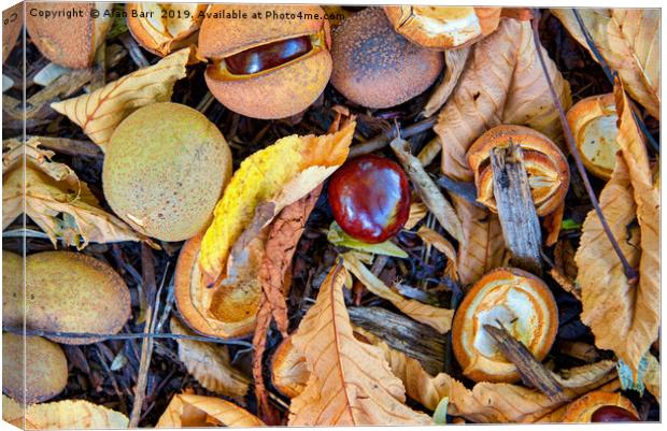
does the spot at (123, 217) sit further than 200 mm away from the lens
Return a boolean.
true

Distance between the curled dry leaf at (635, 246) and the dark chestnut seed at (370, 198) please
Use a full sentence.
The distance from the curled dry leaf at (635, 246) to the dark chestnut seed at (370, 198) is 97 mm.

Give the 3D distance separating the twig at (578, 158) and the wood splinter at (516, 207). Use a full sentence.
The wood splinter at (516, 207) lies at a distance from the twig at (578, 158) of about 28 mm.

